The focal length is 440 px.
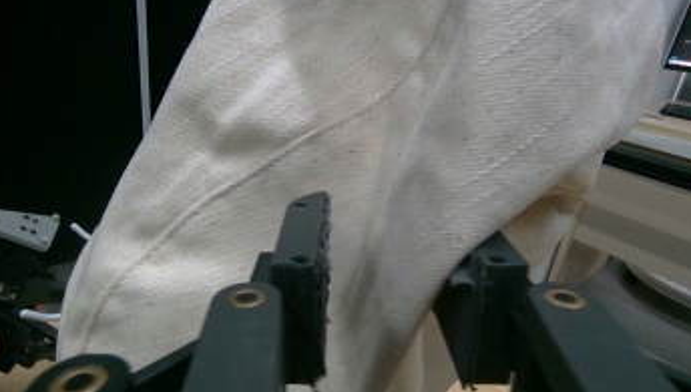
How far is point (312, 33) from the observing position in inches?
6.53

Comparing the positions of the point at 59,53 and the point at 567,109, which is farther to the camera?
the point at 59,53

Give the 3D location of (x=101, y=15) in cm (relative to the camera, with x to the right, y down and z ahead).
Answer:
(-52.2, -38.7, 92.8)

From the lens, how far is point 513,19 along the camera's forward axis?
94mm

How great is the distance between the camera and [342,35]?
6.41 inches

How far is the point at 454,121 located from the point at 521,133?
1.4 cm

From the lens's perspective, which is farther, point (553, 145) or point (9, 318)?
point (9, 318)

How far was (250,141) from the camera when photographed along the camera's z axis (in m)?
0.163

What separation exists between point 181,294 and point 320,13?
0.387 ft

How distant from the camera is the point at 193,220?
0.541 ft

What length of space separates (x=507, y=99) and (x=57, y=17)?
1.050 meters

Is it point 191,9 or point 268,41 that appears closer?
point 268,41

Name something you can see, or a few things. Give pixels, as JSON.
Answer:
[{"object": "cream cloth", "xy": [398, 111]}]

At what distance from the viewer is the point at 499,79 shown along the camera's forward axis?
94mm

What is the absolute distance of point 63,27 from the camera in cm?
88.8

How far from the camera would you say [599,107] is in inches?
3.70

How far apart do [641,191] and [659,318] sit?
797 millimetres

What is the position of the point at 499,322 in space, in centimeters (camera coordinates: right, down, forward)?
(3.0, 2.4, 8.4)
